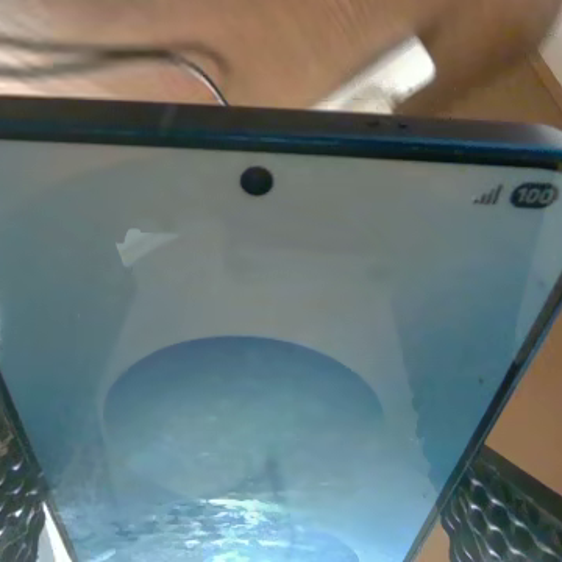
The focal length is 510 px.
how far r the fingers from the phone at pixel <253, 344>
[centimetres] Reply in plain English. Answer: The phone at pixel <253, 344> lies roughly 4.0 cm from the fingertips.
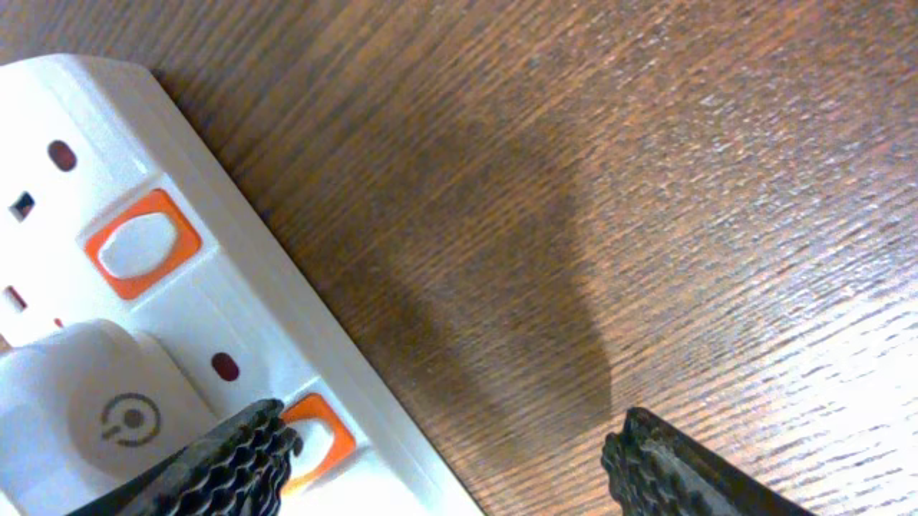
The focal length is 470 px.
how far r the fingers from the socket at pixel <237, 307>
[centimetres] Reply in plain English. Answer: The socket at pixel <237, 307> lies roughly 5.2 cm from the fingertips.
